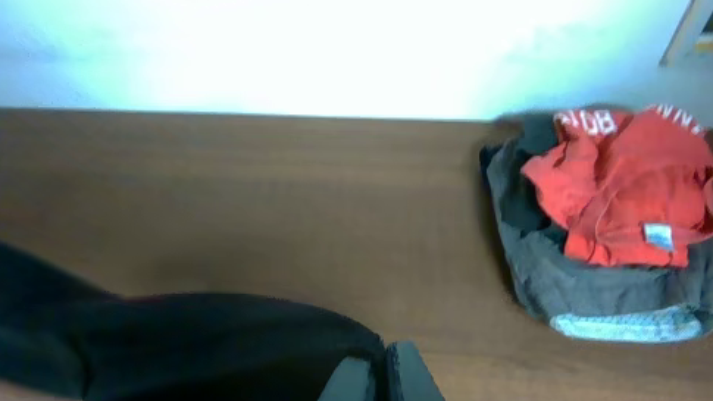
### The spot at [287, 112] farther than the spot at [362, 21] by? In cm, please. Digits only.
17.6

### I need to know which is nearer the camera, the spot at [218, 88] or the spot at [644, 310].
spot at [644, 310]

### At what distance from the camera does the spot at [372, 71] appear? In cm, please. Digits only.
77.0

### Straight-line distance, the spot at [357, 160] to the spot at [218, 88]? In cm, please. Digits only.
28.2

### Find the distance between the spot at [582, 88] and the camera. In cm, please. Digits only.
74.3

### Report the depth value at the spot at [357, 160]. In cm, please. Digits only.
79.7

